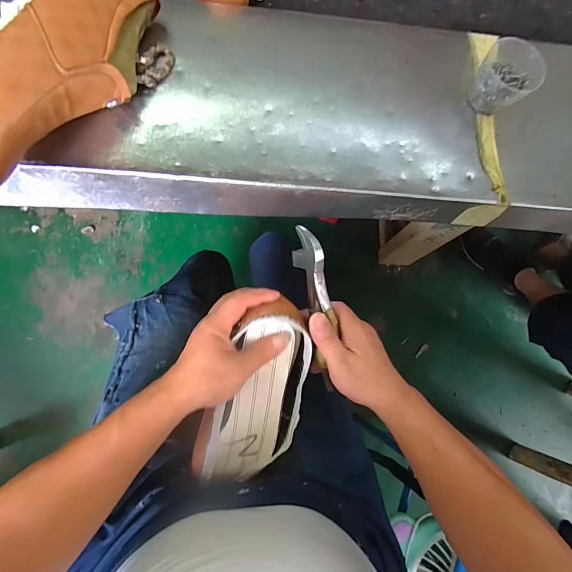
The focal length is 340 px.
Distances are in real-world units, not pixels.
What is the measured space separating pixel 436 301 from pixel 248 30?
35.93 inches

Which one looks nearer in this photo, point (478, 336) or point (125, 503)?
point (125, 503)

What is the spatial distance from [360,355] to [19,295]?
1041 millimetres

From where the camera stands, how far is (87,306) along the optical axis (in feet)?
3.247

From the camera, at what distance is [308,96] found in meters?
0.385

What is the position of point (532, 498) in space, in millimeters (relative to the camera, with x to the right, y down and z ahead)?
(716, 617, 1001)

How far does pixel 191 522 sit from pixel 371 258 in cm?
86.5

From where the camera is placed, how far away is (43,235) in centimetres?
102.3

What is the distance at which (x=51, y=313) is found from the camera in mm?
968

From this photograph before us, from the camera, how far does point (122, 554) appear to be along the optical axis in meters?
0.369

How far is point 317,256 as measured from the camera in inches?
13.90

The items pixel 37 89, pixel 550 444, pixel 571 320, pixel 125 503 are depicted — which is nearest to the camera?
pixel 37 89

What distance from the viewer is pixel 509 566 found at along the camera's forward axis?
29.5cm

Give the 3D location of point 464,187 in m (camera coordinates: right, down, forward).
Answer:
(0.194, -0.108, 0.376)

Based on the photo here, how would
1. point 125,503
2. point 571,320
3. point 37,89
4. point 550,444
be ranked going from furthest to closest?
point 550,444, point 571,320, point 125,503, point 37,89

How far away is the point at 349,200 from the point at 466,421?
93.5 centimetres

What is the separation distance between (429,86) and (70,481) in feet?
1.749

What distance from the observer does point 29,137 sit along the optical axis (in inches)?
11.65

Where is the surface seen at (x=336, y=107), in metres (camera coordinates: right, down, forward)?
(0.057, -0.199, 0.385)

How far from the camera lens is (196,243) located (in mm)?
1050

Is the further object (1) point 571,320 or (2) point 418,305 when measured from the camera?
(2) point 418,305

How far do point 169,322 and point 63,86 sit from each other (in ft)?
0.988
